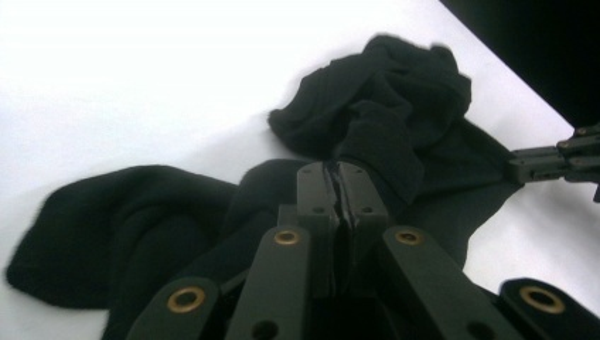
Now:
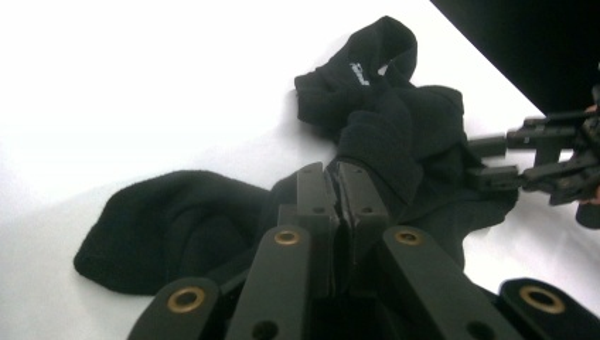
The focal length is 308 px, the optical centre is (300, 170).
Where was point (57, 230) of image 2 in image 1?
out of view
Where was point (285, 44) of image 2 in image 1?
[263, 26]
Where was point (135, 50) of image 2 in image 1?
[91, 34]
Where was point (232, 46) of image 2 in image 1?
[204, 28]
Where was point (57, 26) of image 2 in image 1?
out of view
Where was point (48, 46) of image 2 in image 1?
out of view
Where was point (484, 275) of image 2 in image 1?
[486, 269]
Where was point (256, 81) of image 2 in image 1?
[231, 66]
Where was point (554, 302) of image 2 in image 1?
on the gripper
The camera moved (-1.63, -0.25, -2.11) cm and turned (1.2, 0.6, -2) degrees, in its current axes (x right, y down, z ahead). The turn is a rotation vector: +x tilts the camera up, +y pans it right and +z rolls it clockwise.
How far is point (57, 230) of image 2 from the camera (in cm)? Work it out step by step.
Same point in image 1: out of view, so can't triangulate
Depth ≈ 15.1 cm
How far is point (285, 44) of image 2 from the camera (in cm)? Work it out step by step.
Same point in image 1: (263, 26)
Lens distortion: small
With the camera's turn undone = (263, 26) rotated by (-1.2, -0.6, 2) degrees = (265, 32)
Shift in x = 265 - 285 = -20 px
Pixels from centre = 265 - 300 = -35 px
Depth = (focal length · move right - pixels from centre · move ahead) / shift = (308 · (-1.63) - (-35) · (-2.11)) / (-20) = (-502.04 - 73.85) / (-20) = -575.89 / (-20) = 28.8 cm
